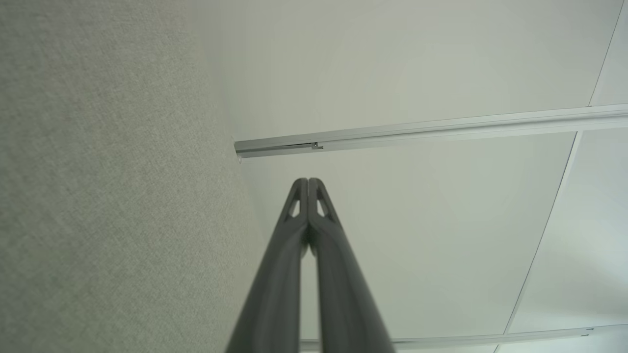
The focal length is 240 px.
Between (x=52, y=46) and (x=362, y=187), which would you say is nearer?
(x=52, y=46)

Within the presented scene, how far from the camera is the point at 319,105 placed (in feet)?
2.215

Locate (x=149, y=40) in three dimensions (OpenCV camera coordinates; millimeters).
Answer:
(-159, -126, 228)

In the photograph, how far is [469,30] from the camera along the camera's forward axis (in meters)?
0.573

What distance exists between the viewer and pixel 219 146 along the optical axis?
358 millimetres

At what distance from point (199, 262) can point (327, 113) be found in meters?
0.523

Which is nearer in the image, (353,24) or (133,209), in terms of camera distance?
(133,209)

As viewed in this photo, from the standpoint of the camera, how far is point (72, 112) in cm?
14.8

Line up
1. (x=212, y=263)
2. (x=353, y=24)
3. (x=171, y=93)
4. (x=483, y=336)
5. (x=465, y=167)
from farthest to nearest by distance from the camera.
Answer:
(x=483, y=336)
(x=465, y=167)
(x=353, y=24)
(x=212, y=263)
(x=171, y=93)

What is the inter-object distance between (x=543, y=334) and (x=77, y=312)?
1.716m

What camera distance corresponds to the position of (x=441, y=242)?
0.886 meters

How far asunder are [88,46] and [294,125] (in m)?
0.554

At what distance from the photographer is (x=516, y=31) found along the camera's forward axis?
0.566m

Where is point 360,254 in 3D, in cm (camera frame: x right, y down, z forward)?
(18.5, 33.0, 92.6)

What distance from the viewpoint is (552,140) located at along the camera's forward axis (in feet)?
2.251

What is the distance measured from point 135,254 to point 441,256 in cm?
100.4

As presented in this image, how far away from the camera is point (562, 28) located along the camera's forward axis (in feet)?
1.818

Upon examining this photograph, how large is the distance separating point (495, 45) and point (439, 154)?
316mm

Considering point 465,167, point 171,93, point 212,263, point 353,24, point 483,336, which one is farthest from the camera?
point 483,336

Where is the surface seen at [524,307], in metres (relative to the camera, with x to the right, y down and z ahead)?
(0.940, 0.616, 1.013)

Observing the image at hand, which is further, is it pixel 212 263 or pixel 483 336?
pixel 483 336

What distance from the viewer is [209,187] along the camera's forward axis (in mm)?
308
